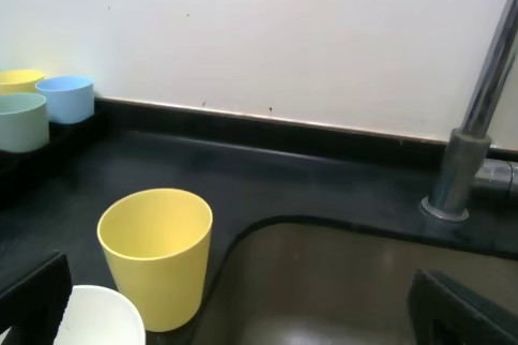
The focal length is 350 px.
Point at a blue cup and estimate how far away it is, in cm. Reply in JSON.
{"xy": [65, 89], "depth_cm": 47.7}
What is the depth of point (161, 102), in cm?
54.0
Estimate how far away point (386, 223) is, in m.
0.372
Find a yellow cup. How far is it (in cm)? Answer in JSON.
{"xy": [153, 226], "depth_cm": 28.2}
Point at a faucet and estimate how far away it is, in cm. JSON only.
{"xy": [470, 171], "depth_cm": 35.2}
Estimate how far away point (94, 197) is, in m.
0.402
